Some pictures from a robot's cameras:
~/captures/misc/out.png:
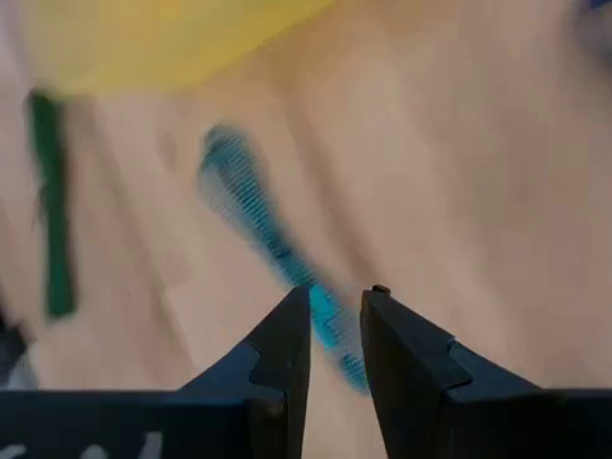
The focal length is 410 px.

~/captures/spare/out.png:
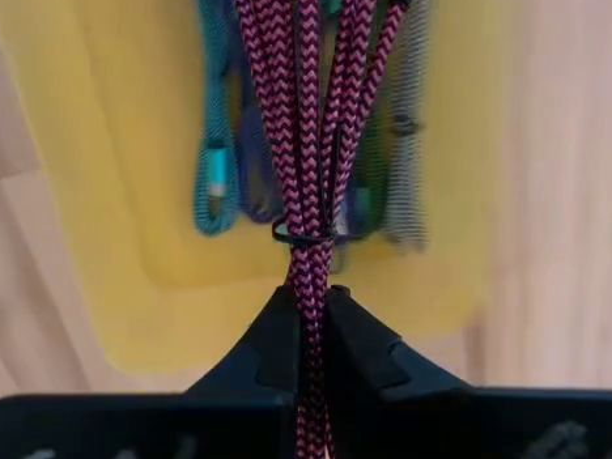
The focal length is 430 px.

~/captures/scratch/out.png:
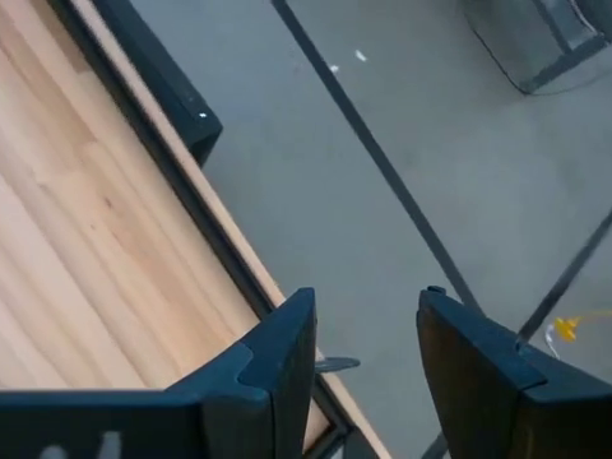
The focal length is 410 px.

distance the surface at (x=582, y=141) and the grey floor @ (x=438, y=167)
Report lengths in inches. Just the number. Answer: 48.0
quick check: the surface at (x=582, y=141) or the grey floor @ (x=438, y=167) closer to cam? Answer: grey floor @ (x=438, y=167)
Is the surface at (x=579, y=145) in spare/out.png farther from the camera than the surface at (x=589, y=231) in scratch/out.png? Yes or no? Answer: No.
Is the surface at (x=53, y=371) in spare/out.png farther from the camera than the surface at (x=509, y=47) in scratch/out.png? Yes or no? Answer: No.
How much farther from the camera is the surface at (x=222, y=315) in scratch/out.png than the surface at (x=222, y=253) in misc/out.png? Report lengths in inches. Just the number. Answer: 9.0
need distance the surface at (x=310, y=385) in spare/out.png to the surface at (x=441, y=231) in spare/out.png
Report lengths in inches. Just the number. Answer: 7.7
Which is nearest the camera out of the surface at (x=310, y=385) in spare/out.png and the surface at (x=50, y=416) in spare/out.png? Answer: surface at (x=50, y=416) in spare/out.png
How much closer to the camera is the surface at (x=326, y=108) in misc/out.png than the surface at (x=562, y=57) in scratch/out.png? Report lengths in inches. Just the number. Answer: 73.7
